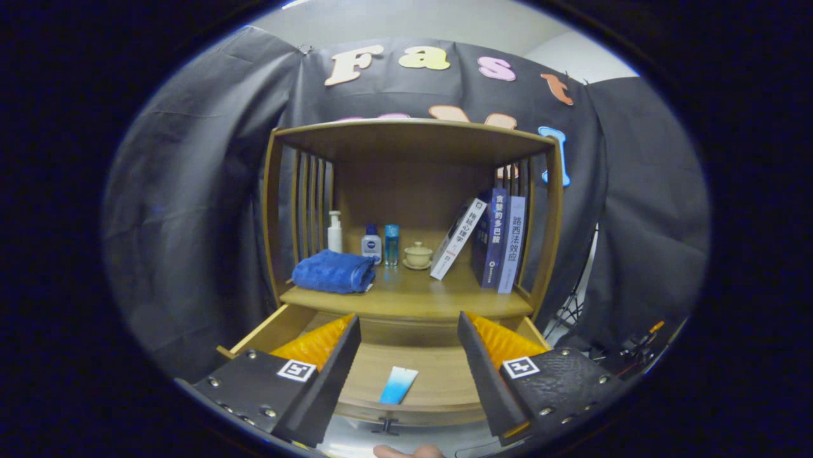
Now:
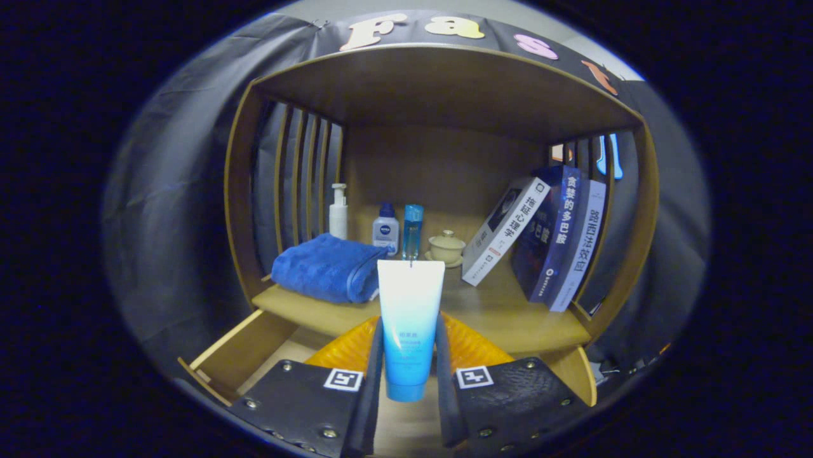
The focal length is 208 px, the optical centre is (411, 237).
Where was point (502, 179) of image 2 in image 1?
[457, 199]
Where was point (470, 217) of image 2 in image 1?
[435, 231]
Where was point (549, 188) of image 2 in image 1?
[485, 205]
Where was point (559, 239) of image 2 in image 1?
[494, 240]
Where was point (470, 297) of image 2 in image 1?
[438, 287]
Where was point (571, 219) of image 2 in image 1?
[502, 225]
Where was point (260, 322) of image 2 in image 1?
[287, 312]
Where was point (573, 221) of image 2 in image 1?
[503, 226]
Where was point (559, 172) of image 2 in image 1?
[490, 193]
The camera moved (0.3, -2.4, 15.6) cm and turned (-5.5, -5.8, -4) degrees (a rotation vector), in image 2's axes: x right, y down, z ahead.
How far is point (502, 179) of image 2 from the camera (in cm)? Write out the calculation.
In image 1: (457, 199)
Lens distortion: too large to triangulate
Depth by eye ≈ 46.0 cm
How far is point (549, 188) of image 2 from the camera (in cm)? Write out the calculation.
In image 1: (485, 205)
Lens distortion: too large to triangulate
Depth by eye ≈ 28.5 cm
